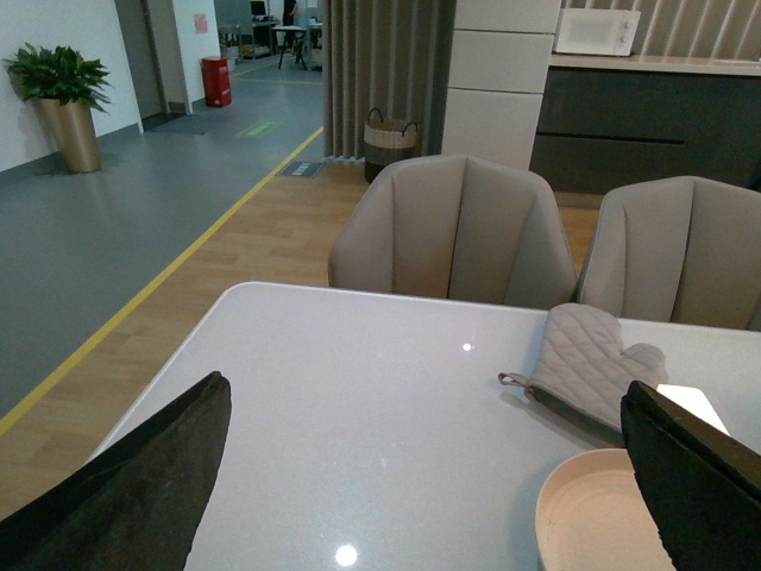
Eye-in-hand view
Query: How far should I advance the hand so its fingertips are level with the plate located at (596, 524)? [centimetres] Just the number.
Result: 19.8
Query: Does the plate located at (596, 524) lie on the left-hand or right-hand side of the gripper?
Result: right
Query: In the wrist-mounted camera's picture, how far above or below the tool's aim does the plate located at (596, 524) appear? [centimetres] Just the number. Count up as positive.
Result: -34.2
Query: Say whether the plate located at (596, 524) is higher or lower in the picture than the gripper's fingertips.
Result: lower
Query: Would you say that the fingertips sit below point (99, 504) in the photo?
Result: no
